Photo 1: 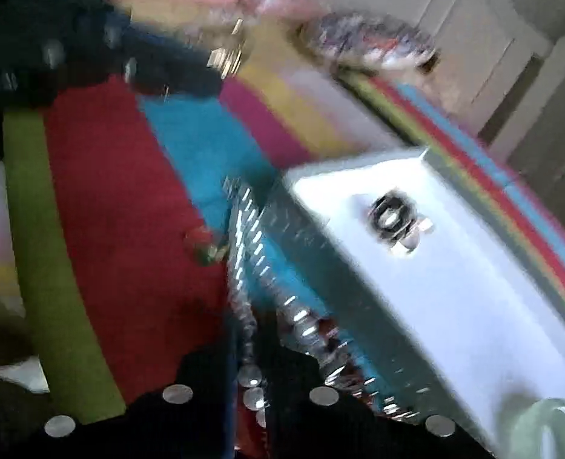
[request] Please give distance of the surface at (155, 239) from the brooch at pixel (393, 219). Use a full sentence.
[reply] The 3D distance between the surface at (155, 239) and the brooch at pixel (393, 219) comes to 13.3 cm.
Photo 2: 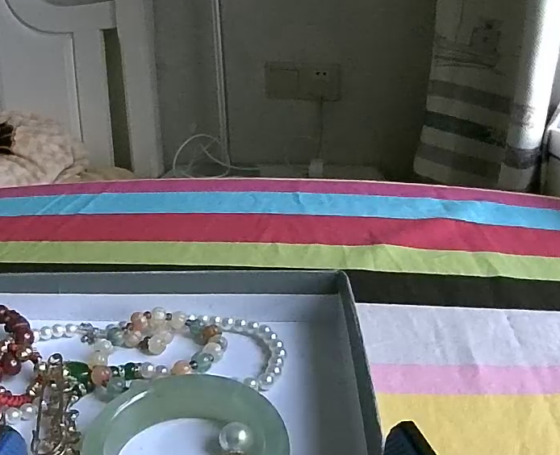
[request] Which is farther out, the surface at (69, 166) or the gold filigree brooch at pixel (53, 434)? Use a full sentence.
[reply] Of the surface at (69, 166) and the gold filigree brooch at pixel (53, 434), the camera is farther from the surface at (69, 166).
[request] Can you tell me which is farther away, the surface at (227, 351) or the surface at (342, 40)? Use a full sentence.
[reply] In this photo, of the surface at (227, 351) and the surface at (342, 40), the more distant one is the surface at (342, 40).
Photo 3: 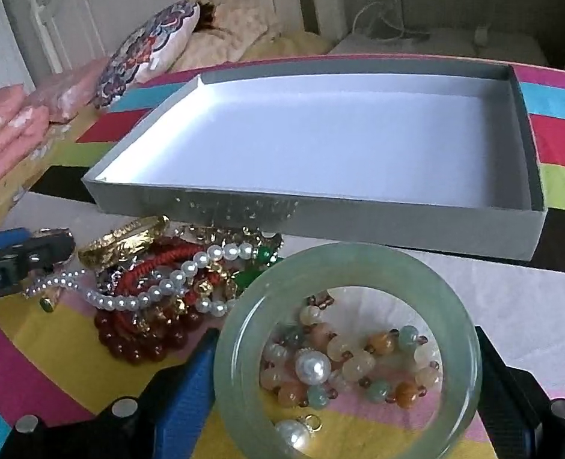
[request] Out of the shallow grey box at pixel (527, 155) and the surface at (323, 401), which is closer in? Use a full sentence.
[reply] Comparing the shallow grey box at pixel (527, 155) and the surface at (323, 401), the smaller distance from the camera belongs to the surface at (323, 401).
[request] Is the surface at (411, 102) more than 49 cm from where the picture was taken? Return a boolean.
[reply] false
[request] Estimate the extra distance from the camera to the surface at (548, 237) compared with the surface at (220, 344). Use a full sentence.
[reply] The surface at (548, 237) sits deeper in the scene than the surface at (220, 344), by 4.7 cm.
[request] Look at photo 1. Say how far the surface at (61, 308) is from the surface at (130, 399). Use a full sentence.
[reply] Going straight from the surface at (61, 308) to the surface at (130, 399) covers 4.4 cm.
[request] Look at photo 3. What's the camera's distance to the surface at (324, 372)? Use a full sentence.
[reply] The distance from the camera to the surface at (324, 372) is 13.0 cm.
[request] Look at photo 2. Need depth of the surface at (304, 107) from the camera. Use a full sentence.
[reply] The range from the camera to the surface at (304, 107) is 114.9 cm.
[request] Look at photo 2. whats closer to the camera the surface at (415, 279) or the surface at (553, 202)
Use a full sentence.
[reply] Of the surface at (415, 279) and the surface at (553, 202), nearest the camera position is the surface at (415, 279).
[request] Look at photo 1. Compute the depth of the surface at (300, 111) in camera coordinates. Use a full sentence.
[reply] Relative to the camera, the surface at (300, 111) sits at a depth of 31.3 cm.
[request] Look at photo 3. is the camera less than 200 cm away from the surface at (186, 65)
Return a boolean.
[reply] true
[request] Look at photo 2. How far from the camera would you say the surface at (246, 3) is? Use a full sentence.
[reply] Measured from the camera, the surface at (246, 3) is 107.0 cm away.
